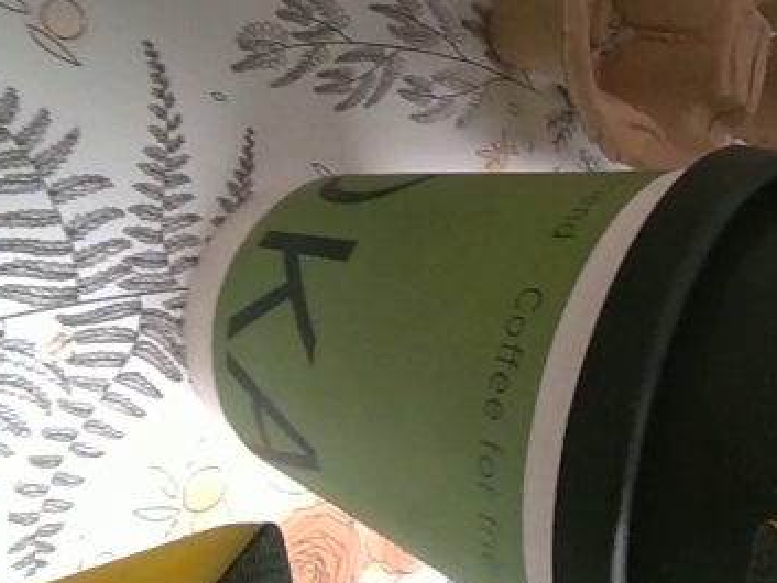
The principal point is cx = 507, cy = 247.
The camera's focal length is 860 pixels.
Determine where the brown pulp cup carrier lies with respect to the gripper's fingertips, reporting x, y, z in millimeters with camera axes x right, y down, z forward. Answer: (56, -98, 180)
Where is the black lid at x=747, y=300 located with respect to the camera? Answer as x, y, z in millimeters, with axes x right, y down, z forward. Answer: (31, 7, 110)
